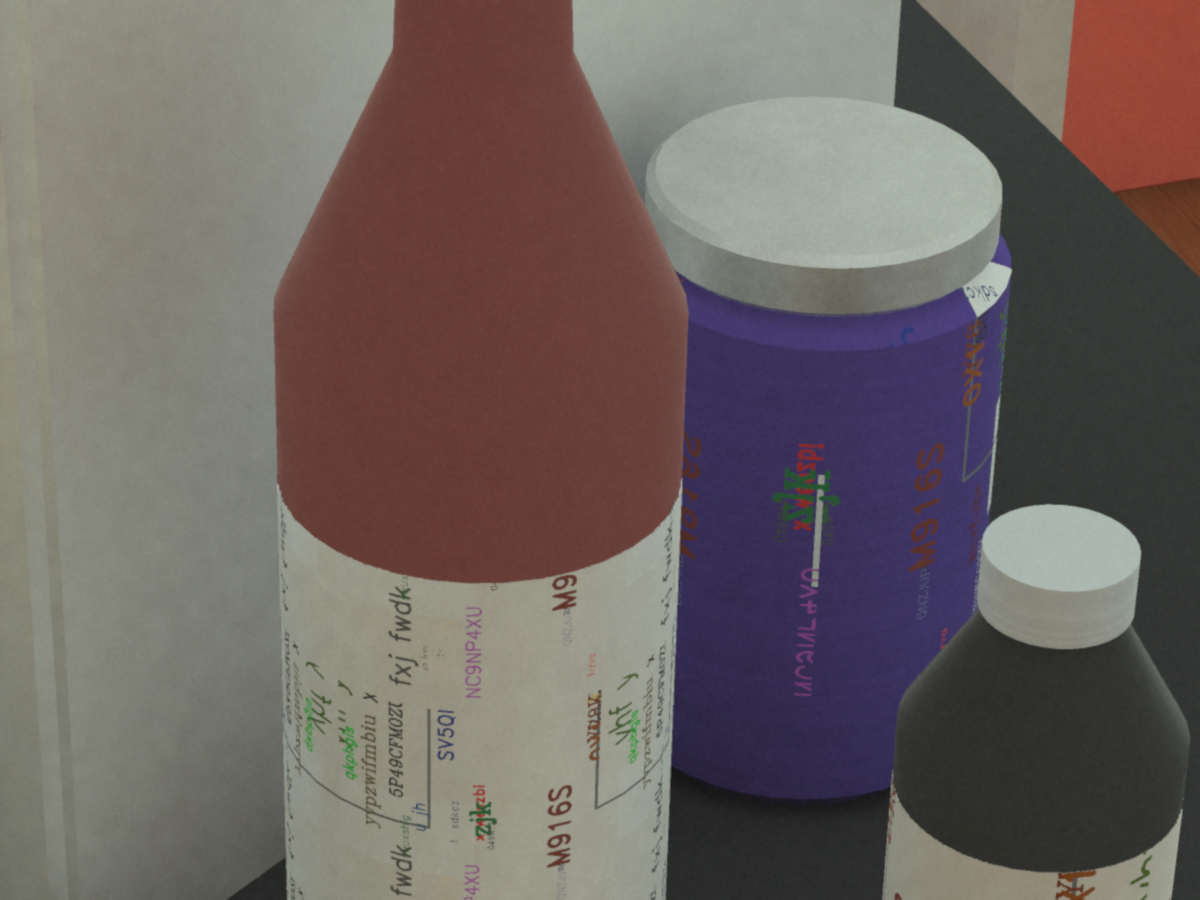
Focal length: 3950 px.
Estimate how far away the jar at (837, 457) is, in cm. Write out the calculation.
Real size ~ 15.9 cm
Edges: (821, 97), (854, 798)
Apparent size = sqrt((854 - 821)**2 + (798 - 97)**2) = 702 px
Depth = focal length * real size / apparent size = 3950 * 15.9 / 702 = 89.5 cm
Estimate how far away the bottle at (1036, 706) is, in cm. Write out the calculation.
Real size ~ 5.5 cm
Edges: (903, 696), (1185, 719)
Apparent size = sqrt((1185 - 903)**2 + (719 - 696)**2) = 283 px
Depth = focal length * real size / apparent size = 3950 * 5.5 / 283 = 76.8 cm
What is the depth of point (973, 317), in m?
0.85
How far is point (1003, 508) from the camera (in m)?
1.01
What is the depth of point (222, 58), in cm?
76.9
